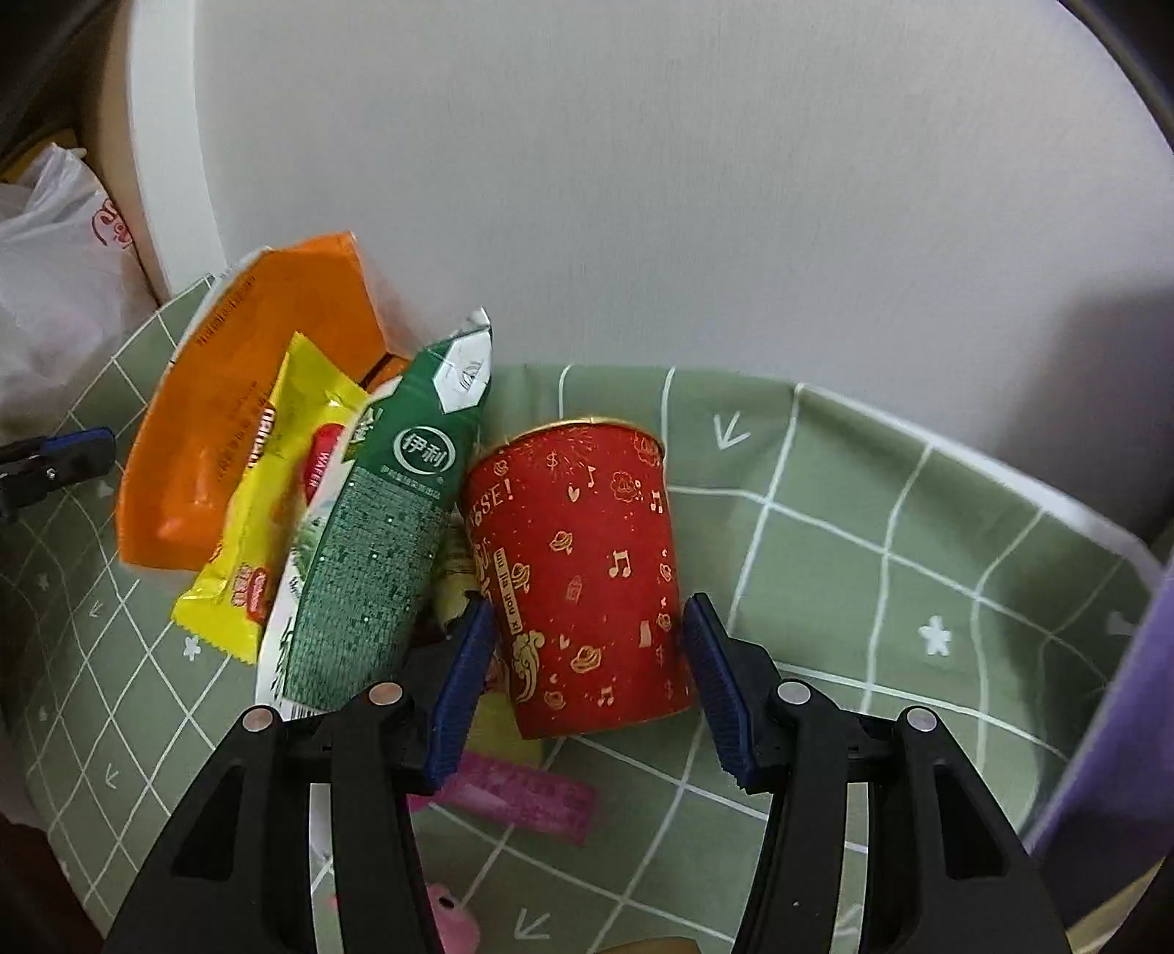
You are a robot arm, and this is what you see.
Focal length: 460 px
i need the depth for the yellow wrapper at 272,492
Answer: Roughly 130 mm.
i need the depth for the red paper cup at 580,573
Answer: Roughly 110 mm.
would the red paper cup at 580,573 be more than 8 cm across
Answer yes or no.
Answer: no
